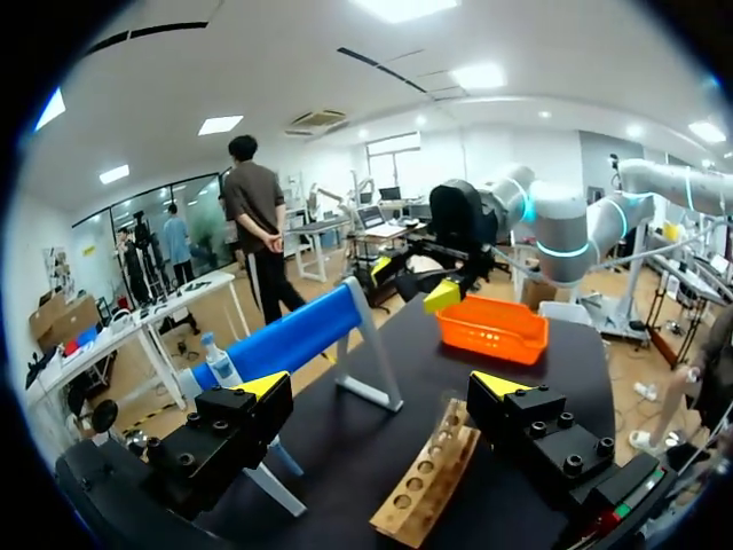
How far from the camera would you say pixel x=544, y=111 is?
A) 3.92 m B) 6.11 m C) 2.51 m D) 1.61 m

C) 2.51 m

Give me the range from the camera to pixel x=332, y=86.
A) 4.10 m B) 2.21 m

B) 2.21 m

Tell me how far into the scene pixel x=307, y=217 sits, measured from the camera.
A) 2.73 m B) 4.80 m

B) 4.80 m

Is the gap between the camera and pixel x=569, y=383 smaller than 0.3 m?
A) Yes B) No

B) No

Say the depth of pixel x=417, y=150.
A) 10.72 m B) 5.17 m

B) 5.17 m

